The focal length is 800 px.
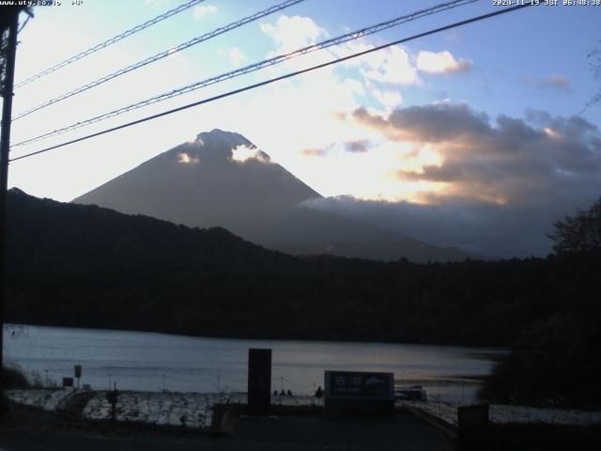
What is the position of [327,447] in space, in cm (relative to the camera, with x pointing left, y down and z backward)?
(-51, 420, -1511)

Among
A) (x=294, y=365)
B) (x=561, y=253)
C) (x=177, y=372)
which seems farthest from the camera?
(x=294, y=365)

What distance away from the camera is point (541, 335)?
4334 centimetres

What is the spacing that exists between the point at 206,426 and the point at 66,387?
11.9 meters

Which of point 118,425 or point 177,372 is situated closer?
point 118,425

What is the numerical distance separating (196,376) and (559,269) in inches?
1074

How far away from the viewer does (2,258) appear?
57.2ft

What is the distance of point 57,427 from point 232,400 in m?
5.85

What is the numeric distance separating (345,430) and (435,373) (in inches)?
2294

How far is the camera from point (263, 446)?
14859 mm

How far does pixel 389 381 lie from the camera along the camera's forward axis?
64.6 ft

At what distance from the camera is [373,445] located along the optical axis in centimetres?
1569

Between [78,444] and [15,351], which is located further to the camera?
[15,351]

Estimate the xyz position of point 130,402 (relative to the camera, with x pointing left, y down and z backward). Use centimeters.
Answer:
(426, 442, -1997)

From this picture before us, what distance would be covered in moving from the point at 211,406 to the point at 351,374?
348 cm

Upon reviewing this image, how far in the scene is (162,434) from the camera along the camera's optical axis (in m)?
15.8

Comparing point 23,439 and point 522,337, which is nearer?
point 23,439

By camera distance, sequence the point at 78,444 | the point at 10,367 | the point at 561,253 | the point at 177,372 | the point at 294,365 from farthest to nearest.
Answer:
the point at 294,365
the point at 177,372
the point at 561,253
the point at 10,367
the point at 78,444

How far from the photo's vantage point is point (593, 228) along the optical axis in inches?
1607

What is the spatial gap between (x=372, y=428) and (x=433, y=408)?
159 inches

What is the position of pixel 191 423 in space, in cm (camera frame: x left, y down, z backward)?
(232, 419, -1695)

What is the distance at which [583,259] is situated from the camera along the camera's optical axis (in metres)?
40.2

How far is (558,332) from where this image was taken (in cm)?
4172
